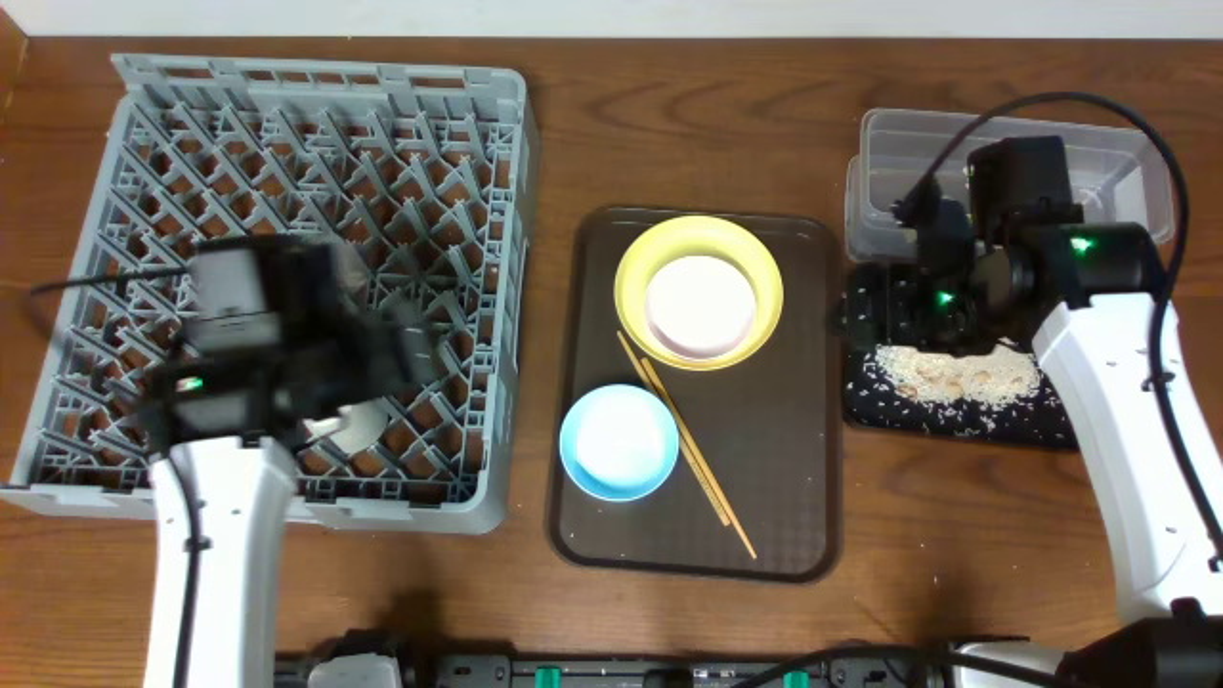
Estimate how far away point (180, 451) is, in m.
0.47
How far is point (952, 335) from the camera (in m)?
0.65
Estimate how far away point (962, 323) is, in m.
0.63
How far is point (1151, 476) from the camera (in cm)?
43.9
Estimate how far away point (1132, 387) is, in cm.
46.4
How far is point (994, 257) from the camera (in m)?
0.54
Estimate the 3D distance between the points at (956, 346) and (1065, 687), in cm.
28.0
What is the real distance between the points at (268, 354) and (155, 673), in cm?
17.6
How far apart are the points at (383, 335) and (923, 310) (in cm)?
41.0
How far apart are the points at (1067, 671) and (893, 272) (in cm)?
31.0
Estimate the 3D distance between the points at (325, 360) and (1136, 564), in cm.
49.9
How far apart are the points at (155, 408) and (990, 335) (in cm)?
55.9
